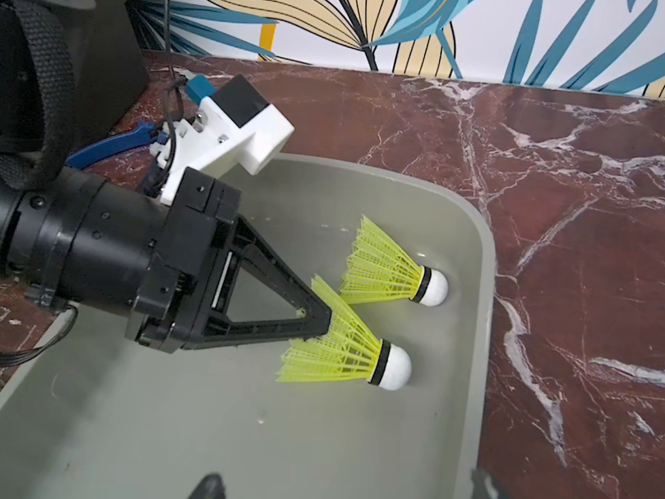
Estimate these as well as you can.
The spot at x=651, y=308 lies at roughly 338 mm from the camera.
The nearer to the camera, of the spot at x=58, y=63 and the spot at x=383, y=43, is the spot at x=58, y=63.
Of the two, the spot at x=630, y=260 and the spot at x=629, y=40, the farther is the spot at x=629, y=40.
The scene depth at the spot at x=81, y=203 is 205 mm.
A string stretched from the spot at x=651, y=308 to the spot at x=630, y=260 would measure 42 mm.
